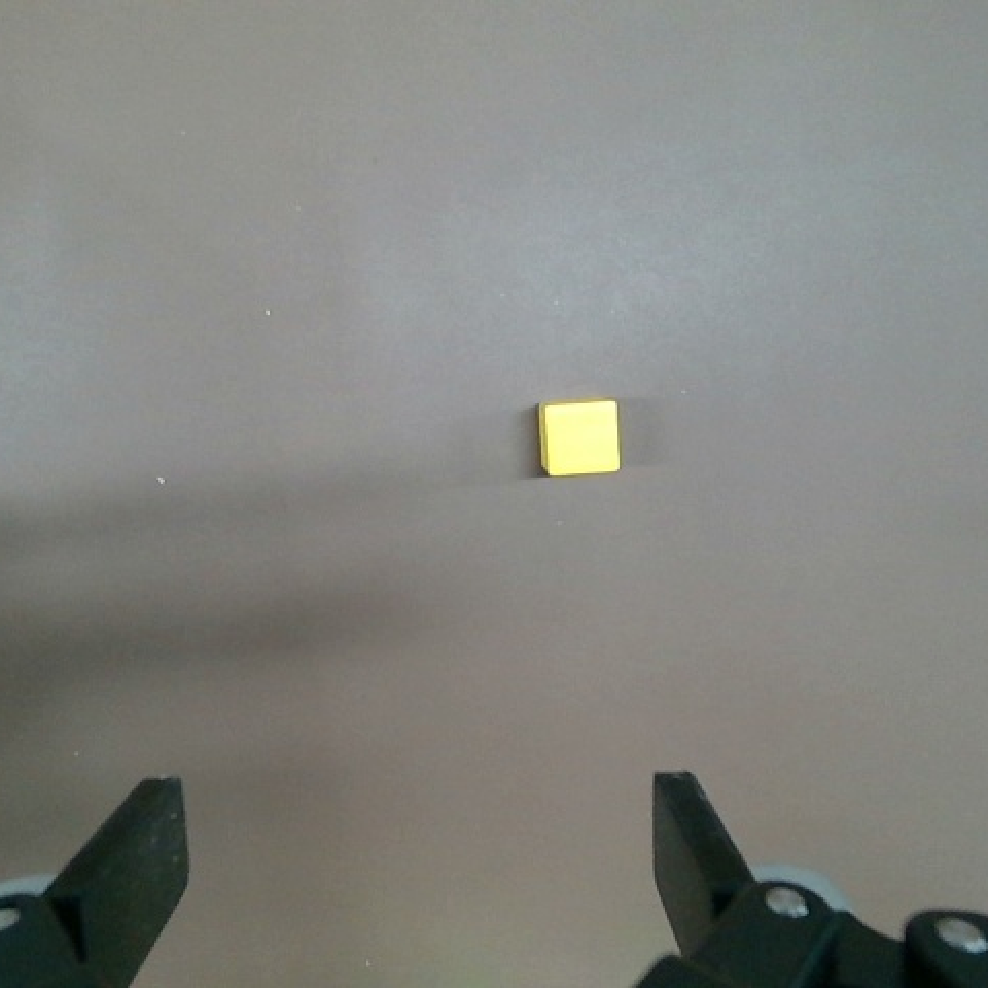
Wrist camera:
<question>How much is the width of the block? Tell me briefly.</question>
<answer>I'd say 5.8cm.</answer>
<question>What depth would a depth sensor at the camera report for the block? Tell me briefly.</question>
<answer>That's 55.7cm.</answer>
